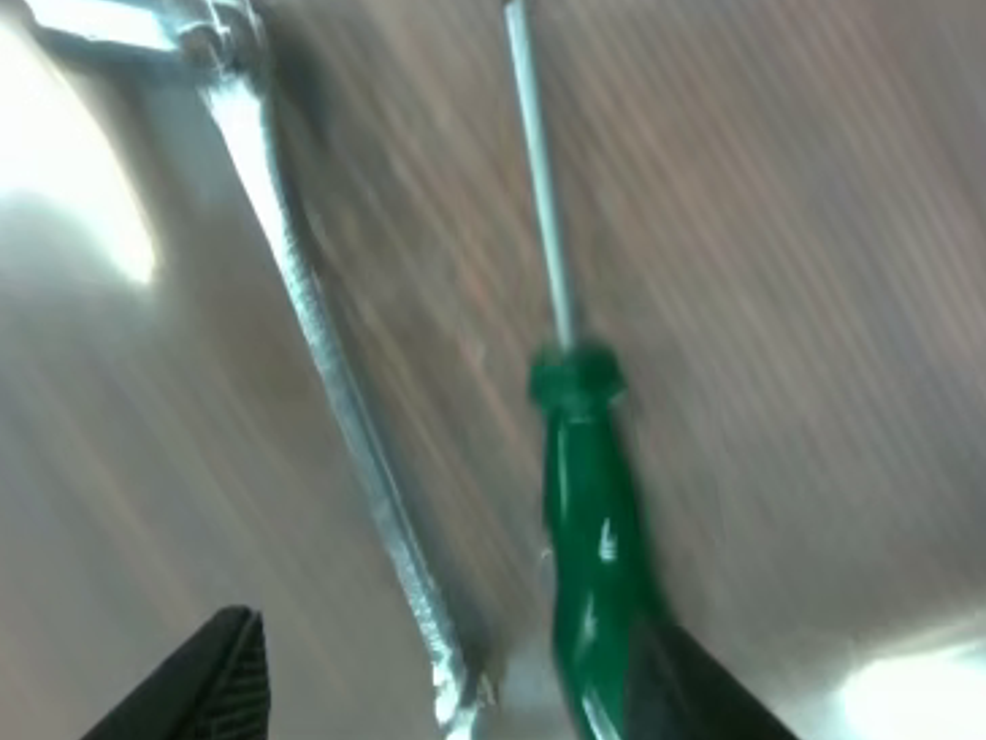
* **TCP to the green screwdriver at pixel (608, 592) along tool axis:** 4.0 centimeters.
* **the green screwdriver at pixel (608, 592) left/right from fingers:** 2.6 centimeters to the right.
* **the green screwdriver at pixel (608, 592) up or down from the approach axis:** Down.
